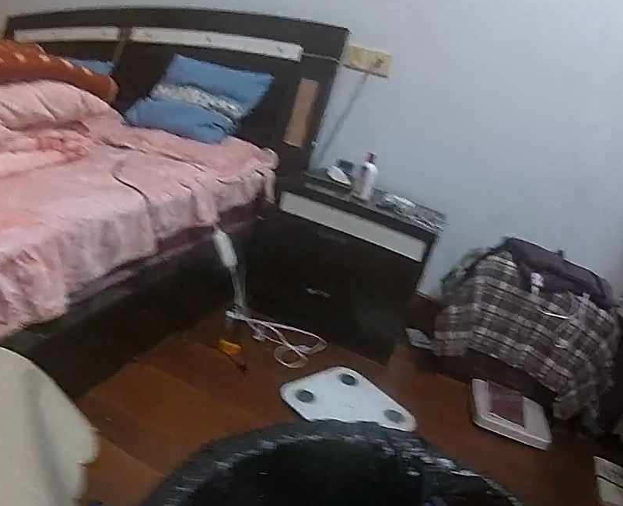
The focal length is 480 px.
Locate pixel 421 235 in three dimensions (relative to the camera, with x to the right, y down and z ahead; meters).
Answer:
(0.315, -0.060, 1.362)

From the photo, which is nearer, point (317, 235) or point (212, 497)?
point (212, 497)

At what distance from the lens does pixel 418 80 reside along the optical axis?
1.628 meters

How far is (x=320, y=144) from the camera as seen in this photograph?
1.782 m

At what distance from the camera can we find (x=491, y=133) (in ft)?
5.220

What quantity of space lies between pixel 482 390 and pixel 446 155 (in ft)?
2.701

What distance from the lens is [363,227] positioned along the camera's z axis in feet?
4.641

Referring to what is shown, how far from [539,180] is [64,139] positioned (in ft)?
5.001

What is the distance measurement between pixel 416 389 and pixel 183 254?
31.91 inches

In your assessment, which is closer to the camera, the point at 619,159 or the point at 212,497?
the point at 212,497

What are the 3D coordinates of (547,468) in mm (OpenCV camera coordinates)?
(734, 596, 1209)

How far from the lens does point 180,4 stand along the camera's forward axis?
71.76 inches

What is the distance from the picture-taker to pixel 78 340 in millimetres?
915

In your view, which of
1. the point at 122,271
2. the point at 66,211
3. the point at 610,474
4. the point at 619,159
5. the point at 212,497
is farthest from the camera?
the point at 619,159

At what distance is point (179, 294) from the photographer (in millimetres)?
1284

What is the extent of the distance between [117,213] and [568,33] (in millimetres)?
1596

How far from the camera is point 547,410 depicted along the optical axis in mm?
1463

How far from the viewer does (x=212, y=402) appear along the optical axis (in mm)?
1116

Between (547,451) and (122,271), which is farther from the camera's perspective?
(547,451)

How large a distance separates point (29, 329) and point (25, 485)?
2.164ft

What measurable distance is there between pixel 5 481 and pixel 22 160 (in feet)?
3.361

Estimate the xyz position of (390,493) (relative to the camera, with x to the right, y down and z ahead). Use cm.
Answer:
(6.6, 18.4, 33.5)

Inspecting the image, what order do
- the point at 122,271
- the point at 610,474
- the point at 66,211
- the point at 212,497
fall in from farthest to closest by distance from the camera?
the point at 610,474
the point at 122,271
the point at 66,211
the point at 212,497
